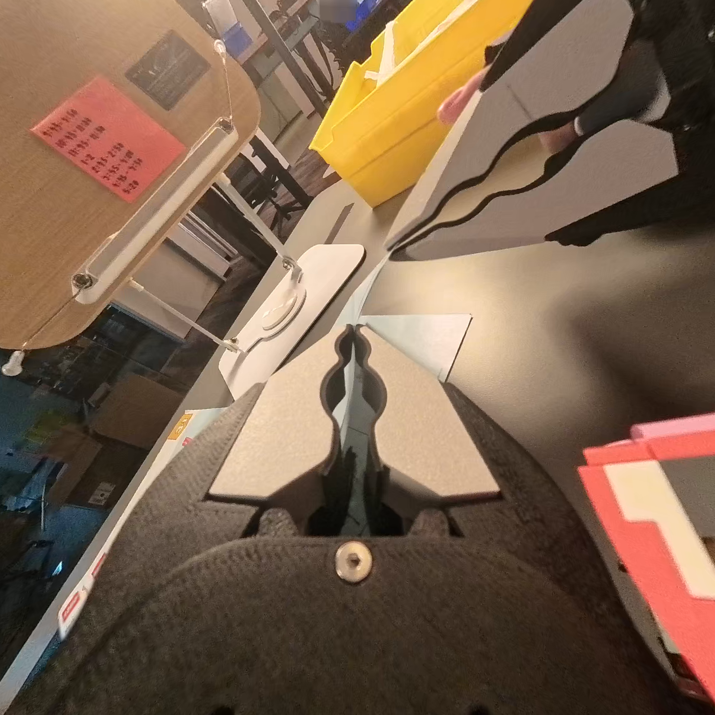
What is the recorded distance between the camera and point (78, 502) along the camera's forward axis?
219.9 centimetres

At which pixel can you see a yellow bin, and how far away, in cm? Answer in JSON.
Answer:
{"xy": [387, 116], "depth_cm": 28.9}

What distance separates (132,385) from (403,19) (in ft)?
8.823

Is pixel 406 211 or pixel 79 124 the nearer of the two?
pixel 406 211

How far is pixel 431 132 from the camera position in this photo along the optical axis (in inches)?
11.72

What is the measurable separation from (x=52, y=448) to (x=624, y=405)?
3.245 m

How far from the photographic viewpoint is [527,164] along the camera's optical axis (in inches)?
9.61

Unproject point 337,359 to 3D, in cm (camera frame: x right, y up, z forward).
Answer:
(-0.7, -0.1, 10.6)

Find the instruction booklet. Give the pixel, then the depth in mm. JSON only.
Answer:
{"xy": [425, 342], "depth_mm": 205}

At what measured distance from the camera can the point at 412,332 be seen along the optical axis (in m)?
0.218

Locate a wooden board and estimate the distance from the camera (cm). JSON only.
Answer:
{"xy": [97, 174], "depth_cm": 25.6}

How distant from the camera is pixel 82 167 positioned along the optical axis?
0.252m

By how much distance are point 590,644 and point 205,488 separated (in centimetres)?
7.1

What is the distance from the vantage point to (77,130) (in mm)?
251

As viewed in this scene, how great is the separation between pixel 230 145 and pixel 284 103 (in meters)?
5.942

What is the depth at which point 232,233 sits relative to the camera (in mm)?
2634

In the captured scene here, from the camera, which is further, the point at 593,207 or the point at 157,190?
the point at 157,190

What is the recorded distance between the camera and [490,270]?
20.7 centimetres

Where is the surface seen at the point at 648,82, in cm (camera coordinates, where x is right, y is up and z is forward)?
(10.7, 10.1, 11.0)
